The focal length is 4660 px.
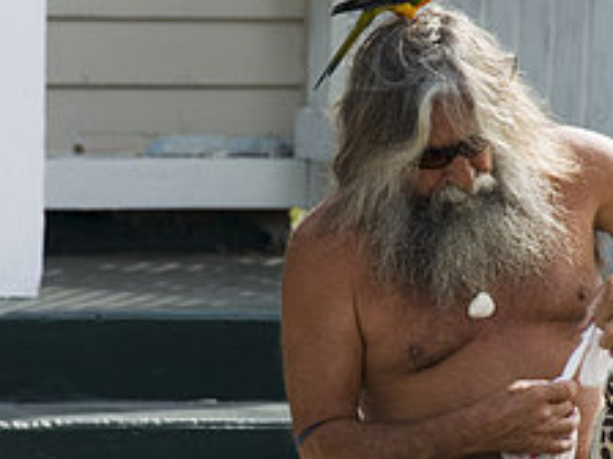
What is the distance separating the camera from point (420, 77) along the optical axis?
25.6ft

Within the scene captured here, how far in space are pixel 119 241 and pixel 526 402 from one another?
8.23 metres

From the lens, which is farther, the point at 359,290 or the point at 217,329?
the point at 217,329

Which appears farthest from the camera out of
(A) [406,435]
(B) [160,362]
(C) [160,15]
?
(C) [160,15]

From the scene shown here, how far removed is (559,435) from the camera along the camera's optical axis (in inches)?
299

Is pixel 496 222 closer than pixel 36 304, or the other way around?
pixel 496 222

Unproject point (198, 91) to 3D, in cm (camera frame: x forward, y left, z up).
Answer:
(1572, 36, 47)

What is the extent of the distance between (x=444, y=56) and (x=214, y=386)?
4.66 metres

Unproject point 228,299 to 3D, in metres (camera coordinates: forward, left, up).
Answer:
(13.46, 0.23, -0.20)

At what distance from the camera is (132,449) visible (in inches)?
448

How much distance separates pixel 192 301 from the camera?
13.2m

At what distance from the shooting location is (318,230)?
26.4 ft

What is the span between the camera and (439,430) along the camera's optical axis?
303 inches

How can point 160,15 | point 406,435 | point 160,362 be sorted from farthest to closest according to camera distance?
point 160,15, point 160,362, point 406,435

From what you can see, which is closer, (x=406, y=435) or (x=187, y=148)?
(x=406, y=435)

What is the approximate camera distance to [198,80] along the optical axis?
51.5 feet

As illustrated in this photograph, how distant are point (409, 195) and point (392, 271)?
0.44 ft

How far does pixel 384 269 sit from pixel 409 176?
0.55ft

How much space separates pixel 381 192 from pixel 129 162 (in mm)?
7525

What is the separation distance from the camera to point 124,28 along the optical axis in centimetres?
1546

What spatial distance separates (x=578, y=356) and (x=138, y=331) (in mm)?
4726

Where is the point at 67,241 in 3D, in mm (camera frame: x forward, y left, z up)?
(15580, 799, -41)

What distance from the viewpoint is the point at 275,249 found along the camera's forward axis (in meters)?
16.1
